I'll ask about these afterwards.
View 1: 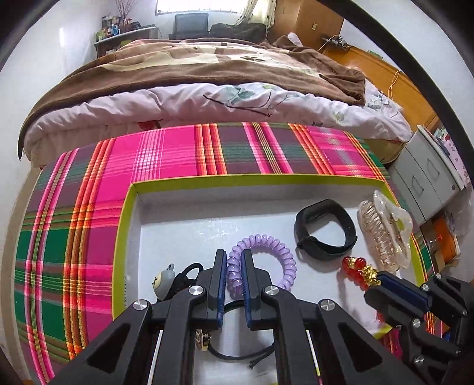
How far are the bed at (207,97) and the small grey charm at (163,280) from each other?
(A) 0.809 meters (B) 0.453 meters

B

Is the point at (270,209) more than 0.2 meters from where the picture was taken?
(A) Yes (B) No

B

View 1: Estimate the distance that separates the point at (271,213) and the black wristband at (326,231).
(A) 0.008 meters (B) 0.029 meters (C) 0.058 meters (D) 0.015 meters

C

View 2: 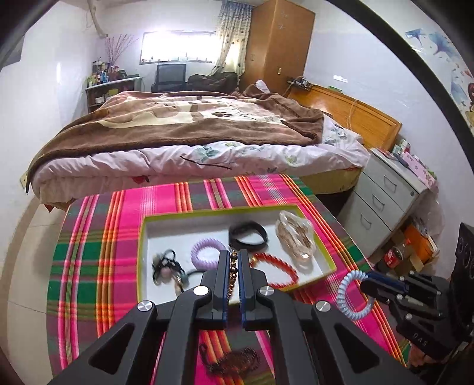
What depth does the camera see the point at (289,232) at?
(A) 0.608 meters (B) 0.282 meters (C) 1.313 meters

B

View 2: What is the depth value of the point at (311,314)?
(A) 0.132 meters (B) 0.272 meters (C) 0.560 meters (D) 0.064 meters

D

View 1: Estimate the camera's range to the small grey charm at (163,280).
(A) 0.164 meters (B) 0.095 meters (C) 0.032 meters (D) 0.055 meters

B

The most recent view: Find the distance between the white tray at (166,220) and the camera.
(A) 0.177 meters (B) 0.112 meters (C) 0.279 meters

C

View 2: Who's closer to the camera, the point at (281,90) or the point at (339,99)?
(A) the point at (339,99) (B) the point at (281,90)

A

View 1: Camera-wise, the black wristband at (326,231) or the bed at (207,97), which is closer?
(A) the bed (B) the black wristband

B

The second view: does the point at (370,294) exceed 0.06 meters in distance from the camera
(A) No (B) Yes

B

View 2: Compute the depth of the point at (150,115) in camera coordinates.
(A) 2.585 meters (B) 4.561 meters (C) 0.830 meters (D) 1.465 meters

C

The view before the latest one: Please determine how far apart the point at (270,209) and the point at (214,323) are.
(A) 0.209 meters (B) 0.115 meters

B

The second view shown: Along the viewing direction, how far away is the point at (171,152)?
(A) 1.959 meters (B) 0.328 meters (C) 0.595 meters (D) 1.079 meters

C

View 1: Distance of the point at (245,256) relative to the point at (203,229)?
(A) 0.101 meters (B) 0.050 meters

B

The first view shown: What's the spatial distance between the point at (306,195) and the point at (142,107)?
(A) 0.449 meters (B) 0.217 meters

A

